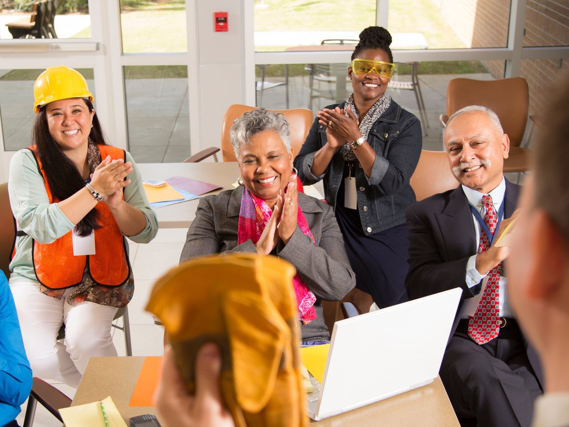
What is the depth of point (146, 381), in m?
1.905
